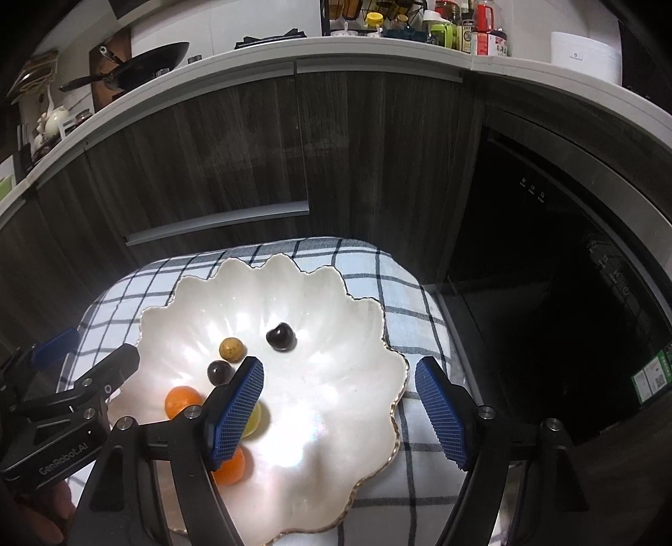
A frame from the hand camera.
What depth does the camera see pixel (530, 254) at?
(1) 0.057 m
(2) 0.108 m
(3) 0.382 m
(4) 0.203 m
3

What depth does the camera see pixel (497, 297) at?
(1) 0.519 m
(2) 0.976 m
1

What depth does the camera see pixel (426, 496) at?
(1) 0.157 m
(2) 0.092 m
1

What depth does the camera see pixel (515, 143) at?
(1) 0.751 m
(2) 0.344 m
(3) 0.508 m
2

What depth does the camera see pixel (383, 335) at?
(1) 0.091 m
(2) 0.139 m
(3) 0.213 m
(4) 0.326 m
3

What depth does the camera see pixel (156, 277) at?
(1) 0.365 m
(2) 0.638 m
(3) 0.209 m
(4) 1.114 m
1

